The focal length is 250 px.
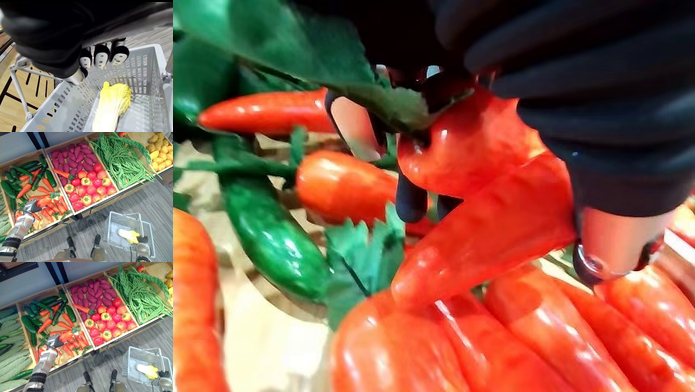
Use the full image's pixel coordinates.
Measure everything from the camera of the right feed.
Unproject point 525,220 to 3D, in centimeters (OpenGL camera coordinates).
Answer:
(2.6, -0.5, -7.6)

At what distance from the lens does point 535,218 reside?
7.6 centimetres

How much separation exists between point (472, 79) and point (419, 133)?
0.078 ft

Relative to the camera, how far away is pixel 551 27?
44 millimetres

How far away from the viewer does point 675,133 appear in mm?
44

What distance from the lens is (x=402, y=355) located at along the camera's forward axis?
2.99 inches

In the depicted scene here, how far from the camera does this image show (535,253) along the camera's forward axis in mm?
79

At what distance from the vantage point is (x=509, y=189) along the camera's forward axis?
0.078 m

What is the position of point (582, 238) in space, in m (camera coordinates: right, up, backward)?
(0.045, -0.011, -0.079)

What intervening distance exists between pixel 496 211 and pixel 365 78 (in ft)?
0.175

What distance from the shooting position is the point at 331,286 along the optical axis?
0.331 feet

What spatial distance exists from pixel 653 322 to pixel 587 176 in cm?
10.8

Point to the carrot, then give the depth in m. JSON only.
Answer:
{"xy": [491, 221], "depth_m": 0.078}

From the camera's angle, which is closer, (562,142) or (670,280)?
(562,142)

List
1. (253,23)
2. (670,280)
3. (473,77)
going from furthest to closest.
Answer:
(670,280)
(473,77)
(253,23)

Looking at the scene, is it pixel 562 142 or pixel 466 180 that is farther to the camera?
pixel 466 180

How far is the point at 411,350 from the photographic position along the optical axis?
0.078 metres

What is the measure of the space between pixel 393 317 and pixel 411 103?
0.227 feet
